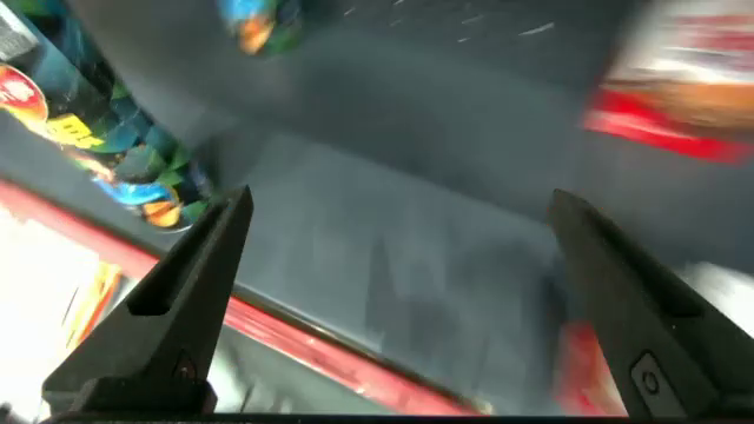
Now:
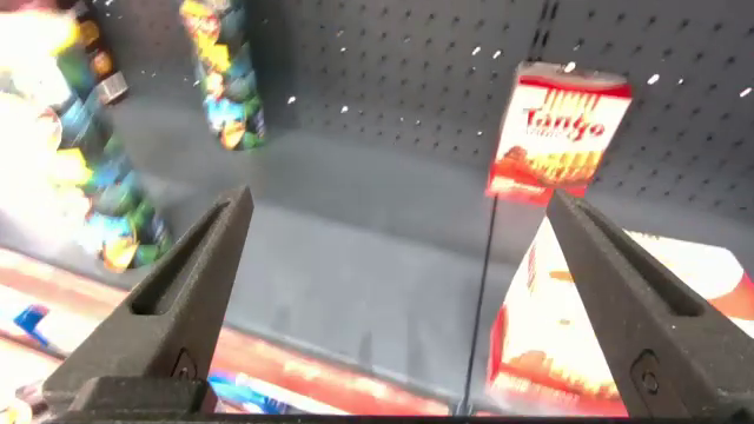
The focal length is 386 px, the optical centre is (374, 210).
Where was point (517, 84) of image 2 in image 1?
out of view
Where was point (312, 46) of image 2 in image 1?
out of view
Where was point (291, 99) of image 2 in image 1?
out of view
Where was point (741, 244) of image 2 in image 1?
out of view
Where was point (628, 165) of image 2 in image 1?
out of view
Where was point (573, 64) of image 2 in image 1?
out of view
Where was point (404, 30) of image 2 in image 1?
out of view
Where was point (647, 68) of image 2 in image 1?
out of view
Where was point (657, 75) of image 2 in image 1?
out of view
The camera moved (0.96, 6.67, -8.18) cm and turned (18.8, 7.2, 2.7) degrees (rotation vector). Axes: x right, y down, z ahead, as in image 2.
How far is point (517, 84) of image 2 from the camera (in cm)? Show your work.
In image 1: out of view, so can't triangulate
Estimated depth: about 39.0 cm
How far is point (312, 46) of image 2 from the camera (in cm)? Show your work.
In image 1: out of view, so can't triangulate
Estimated depth: about 46.6 cm
